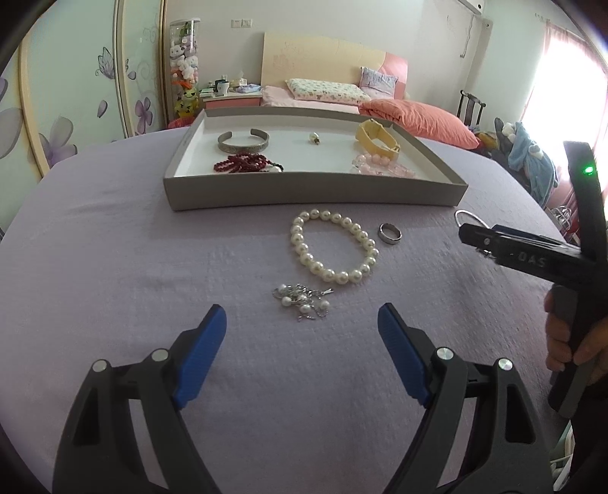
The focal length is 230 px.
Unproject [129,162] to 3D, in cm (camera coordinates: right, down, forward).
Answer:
(-23.4, -11.6, 23.5)

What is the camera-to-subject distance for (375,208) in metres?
0.219

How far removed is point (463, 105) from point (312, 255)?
2960mm

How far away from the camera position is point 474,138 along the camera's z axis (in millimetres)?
1115

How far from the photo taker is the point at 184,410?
0.089 m

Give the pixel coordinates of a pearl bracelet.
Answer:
[334,246]

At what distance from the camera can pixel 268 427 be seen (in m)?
0.093

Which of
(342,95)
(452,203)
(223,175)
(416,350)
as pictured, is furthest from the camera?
(342,95)

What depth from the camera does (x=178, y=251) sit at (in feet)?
0.515

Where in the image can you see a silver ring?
(391,233)

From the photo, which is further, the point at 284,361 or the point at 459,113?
the point at 459,113

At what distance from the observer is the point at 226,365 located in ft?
0.366

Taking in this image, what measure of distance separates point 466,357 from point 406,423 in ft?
0.228

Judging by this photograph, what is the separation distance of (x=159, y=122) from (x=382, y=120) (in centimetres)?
195.8

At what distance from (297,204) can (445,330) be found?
0.161 metres

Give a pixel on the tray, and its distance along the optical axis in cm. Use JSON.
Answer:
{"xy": [315, 187], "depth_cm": 19.4}

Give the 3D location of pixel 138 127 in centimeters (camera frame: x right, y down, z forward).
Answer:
(-108.3, -80.0, 110.2)

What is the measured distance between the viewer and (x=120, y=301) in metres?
0.122

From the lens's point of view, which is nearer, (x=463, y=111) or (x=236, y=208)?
(x=236, y=208)

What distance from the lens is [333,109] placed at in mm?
1416
